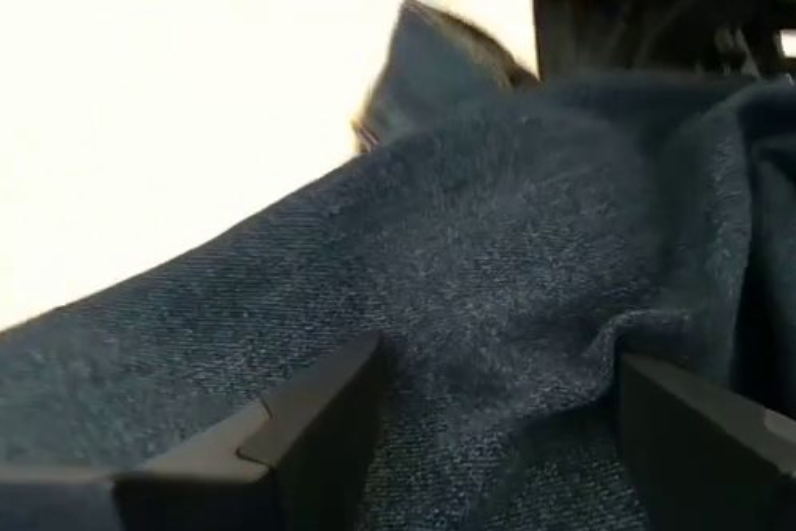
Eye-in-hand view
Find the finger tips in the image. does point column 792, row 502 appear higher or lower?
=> In the image, point column 792, row 502 appears lower than the finger tips.
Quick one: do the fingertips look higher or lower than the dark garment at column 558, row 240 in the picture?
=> The fingertips are lower in the picture.
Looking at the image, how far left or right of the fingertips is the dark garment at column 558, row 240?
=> For the dark garment: 0.016 m to the right.
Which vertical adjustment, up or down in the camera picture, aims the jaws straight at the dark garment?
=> Up, in its own frame.
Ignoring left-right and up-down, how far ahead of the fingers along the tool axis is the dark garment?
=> Around 0.023 m forward.
